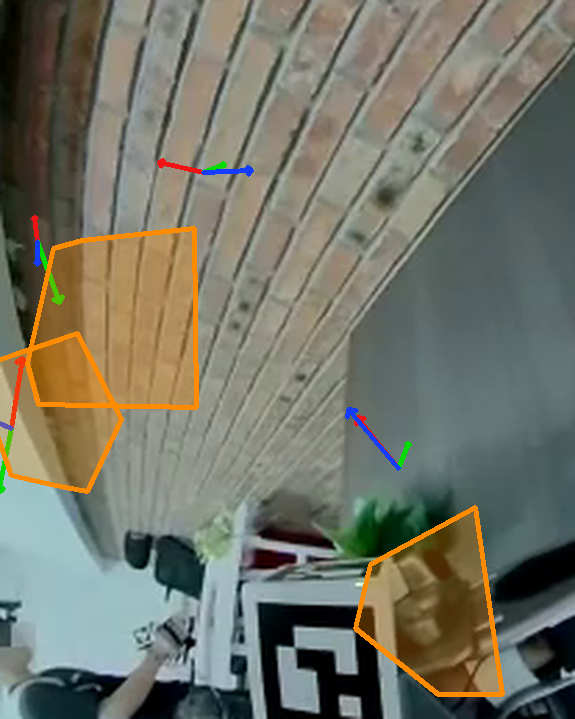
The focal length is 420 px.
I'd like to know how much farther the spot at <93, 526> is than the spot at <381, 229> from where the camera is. ~192.4 cm
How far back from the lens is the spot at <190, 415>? ~122.1 cm
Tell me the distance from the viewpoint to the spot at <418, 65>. ~43.0 cm
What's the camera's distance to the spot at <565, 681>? ~10.6 cm
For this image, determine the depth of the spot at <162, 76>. ~50.7 cm
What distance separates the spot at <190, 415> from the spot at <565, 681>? ~117.3 cm
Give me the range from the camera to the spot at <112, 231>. ~73.1 cm
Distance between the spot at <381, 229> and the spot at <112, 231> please ~45.9 cm
